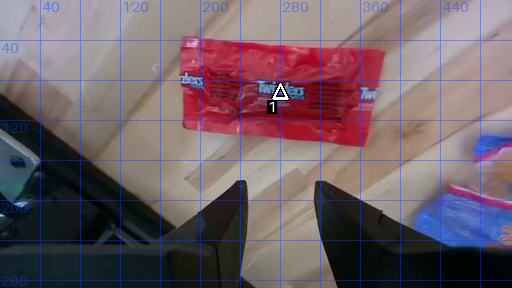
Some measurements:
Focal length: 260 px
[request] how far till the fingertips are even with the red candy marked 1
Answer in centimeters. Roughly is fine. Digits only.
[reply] 5
